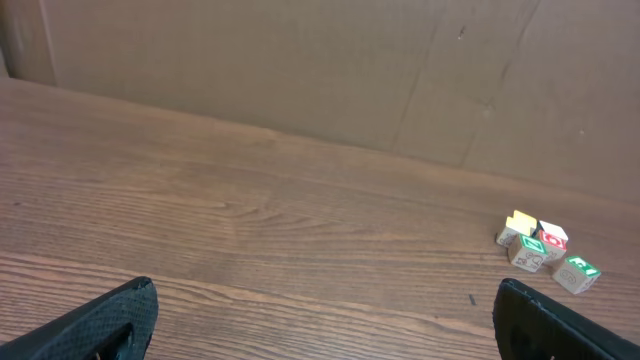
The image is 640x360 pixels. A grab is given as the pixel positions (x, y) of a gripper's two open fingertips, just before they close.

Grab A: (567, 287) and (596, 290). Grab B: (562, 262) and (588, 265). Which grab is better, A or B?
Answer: A

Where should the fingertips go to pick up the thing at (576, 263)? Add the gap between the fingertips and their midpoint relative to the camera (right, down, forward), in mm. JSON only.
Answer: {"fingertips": [[548, 265], [594, 294]], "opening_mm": 50, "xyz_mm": [301, 119, 387]}

